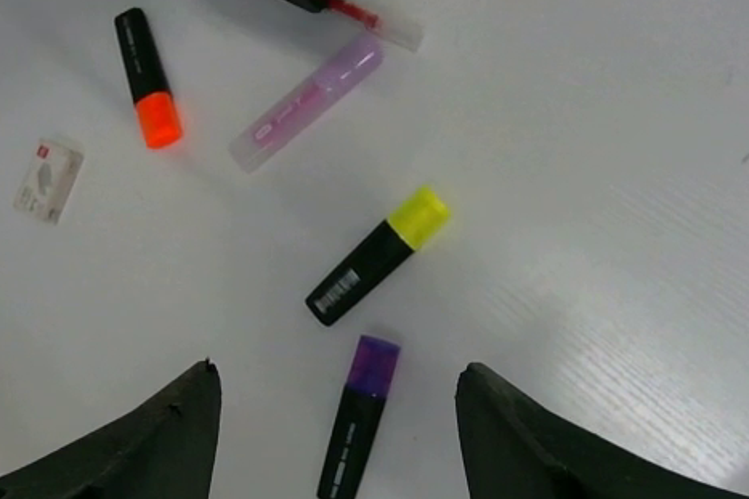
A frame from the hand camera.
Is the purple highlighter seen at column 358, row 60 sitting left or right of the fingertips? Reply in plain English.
From the hand's current position, the purple highlighter seen at column 358, row 60 is to the right.

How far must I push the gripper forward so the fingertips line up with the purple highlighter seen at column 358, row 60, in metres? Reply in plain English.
The fingertips would draw level with the purple highlighter seen at column 358, row 60 after a forward move of 0.289 m.

